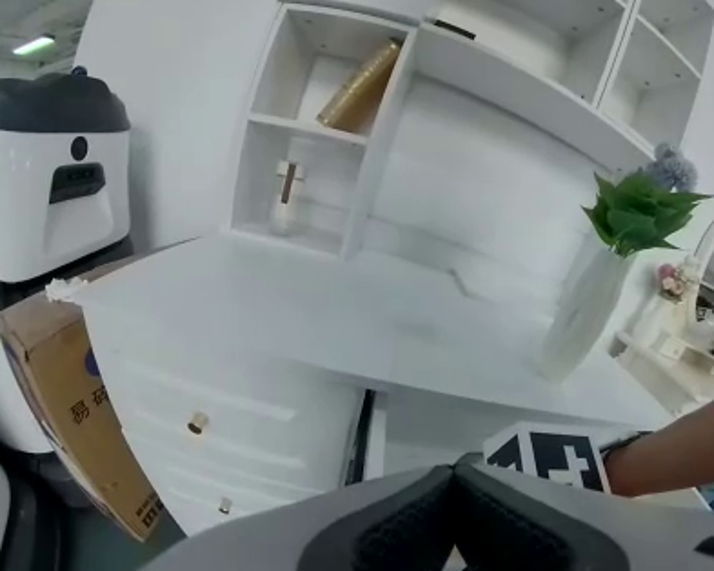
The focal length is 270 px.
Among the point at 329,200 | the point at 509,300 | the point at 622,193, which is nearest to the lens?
the point at 622,193

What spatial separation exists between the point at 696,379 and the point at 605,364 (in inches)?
26.26

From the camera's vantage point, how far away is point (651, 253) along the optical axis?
2.126 feet

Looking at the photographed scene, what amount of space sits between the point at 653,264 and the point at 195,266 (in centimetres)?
136.5

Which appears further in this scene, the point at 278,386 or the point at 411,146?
the point at 411,146

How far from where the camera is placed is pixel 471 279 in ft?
2.399

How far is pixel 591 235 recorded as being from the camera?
0.685m

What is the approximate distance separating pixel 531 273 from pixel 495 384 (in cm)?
64.4

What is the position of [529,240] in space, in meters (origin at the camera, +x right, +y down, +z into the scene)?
(0.526, -0.161, 0.751)

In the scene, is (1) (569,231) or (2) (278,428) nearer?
(2) (278,428)

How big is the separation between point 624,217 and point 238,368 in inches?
18.68

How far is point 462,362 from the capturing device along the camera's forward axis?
0.335 metres

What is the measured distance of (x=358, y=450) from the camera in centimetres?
28.8

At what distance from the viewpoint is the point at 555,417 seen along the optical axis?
258 millimetres

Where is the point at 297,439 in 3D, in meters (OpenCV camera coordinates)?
(-0.085, 0.189, 0.324)

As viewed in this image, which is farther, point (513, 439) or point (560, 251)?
point (560, 251)

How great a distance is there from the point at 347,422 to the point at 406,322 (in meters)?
0.176

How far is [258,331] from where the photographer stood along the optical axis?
322mm

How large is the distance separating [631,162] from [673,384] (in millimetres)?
744

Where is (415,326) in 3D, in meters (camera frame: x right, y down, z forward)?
(0.087, 0.061, 0.408)

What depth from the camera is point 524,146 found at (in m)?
0.674

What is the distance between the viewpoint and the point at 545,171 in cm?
68.2

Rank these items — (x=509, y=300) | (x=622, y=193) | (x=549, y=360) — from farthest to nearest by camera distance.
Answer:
(x=509, y=300)
(x=549, y=360)
(x=622, y=193)
